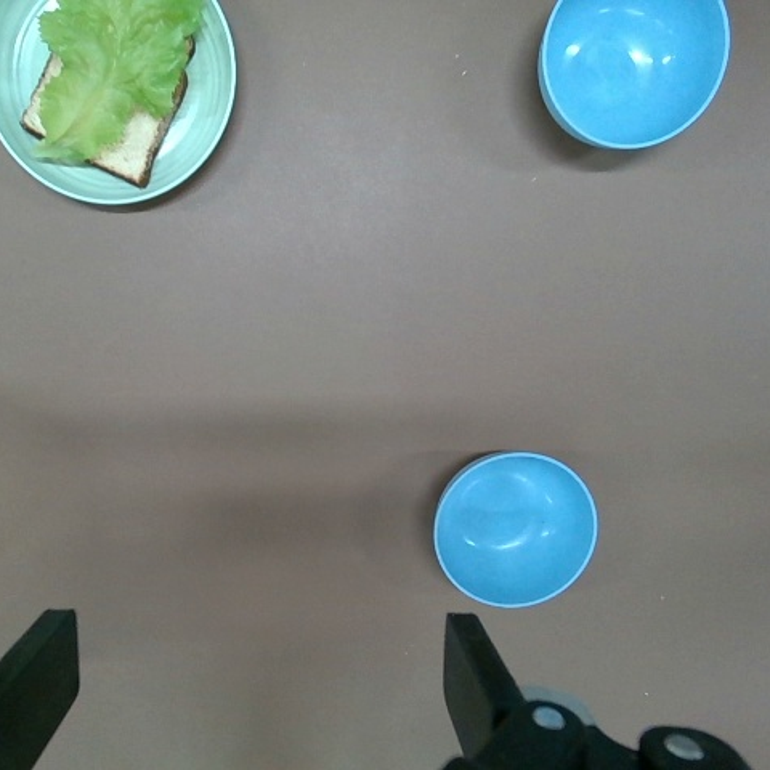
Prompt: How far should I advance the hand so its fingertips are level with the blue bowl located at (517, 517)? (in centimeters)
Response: 38.2 cm ahead.

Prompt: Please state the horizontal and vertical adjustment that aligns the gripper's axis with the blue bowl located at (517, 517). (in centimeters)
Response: Move the gripper 20.0 cm right and 8.3 cm down.

